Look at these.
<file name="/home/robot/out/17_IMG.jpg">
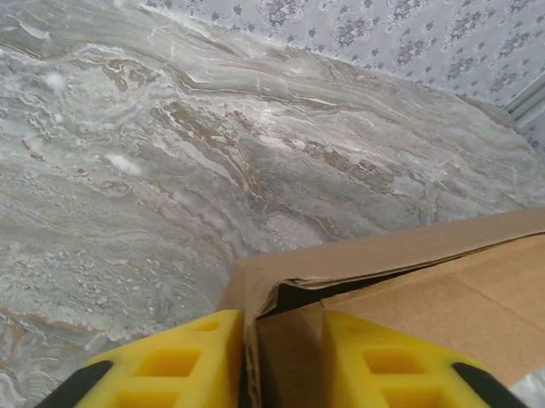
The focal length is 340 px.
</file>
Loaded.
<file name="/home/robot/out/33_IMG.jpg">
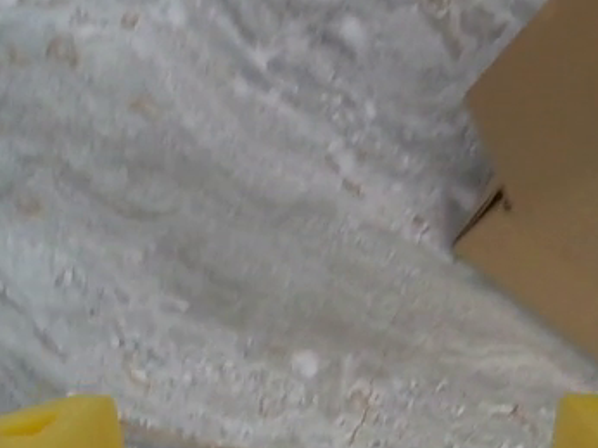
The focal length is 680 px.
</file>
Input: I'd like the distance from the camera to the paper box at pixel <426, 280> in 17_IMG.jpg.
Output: 124 millimeters
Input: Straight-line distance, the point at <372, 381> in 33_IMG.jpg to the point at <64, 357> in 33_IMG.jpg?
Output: 115 millimeters
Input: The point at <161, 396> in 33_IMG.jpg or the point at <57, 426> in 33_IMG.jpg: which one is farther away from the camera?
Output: The point at <161, 396> in 33_IMG.jpg
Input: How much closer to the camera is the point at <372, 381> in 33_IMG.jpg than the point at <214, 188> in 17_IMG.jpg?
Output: 41 millimeters
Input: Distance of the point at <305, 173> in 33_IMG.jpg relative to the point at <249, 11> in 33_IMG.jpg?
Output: 92 millimeters
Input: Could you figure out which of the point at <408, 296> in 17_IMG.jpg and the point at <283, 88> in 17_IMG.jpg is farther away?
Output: The point at <283, 88> in 17_IMG.jpg
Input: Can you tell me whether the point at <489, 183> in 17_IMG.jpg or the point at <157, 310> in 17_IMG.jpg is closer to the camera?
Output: The point at <157, 310> in 17_IMG.jpg
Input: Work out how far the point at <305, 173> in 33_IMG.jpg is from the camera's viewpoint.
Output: 300 millimeters
